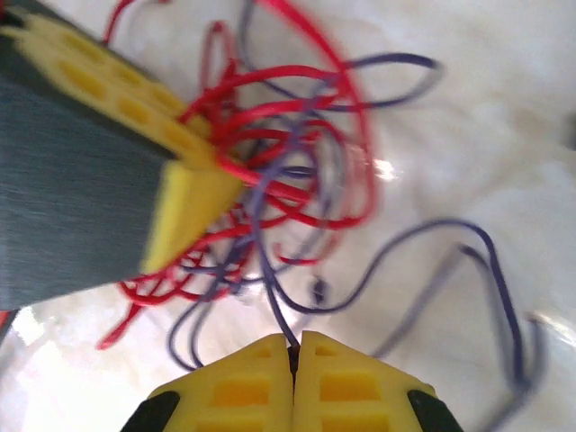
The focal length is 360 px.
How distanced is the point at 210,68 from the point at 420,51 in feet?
0.24

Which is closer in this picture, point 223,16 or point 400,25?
point 400,25

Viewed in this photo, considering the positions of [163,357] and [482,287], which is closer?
[482,287]

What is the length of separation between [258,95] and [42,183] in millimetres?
76

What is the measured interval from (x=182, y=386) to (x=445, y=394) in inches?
3.13

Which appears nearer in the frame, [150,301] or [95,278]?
[95,278]

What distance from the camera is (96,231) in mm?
79

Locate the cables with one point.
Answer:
[288, 162]

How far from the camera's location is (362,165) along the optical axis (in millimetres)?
110

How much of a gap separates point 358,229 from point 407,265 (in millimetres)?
18

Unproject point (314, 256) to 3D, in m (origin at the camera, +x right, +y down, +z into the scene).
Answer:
(0.009, 0.012, 0.118)

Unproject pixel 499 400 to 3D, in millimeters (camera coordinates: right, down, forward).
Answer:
(59, 51, 99)

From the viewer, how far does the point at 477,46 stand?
96mm

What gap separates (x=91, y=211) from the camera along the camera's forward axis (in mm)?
75

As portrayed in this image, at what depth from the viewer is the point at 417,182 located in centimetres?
10.4

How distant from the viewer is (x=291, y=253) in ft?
0.40

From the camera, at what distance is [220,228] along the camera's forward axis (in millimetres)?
126

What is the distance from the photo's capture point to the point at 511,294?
0.10 metres
